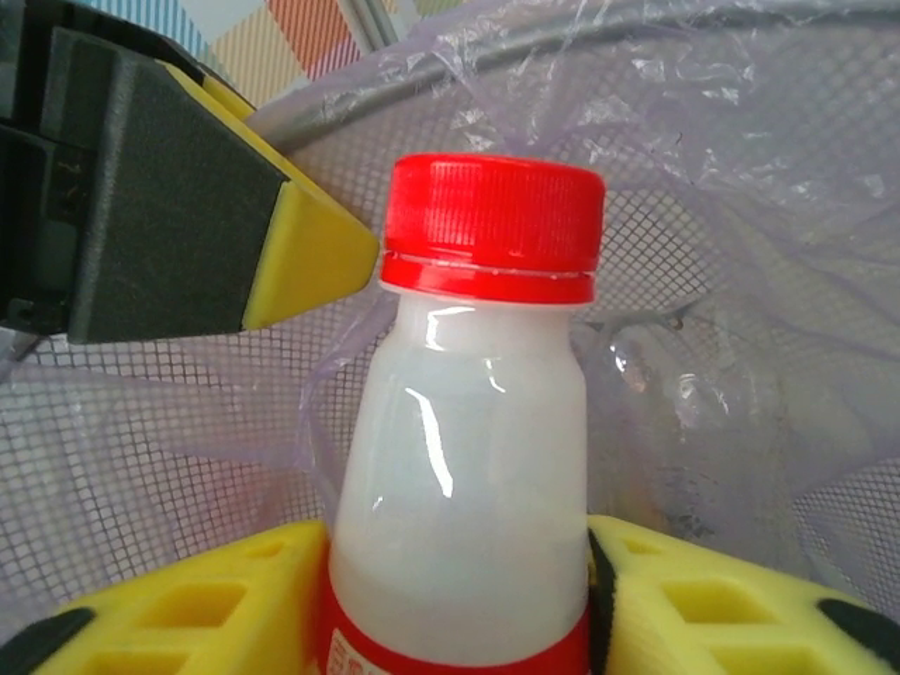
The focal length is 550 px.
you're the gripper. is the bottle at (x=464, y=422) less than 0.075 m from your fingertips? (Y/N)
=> Y
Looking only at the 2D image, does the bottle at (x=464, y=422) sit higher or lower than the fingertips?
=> higher
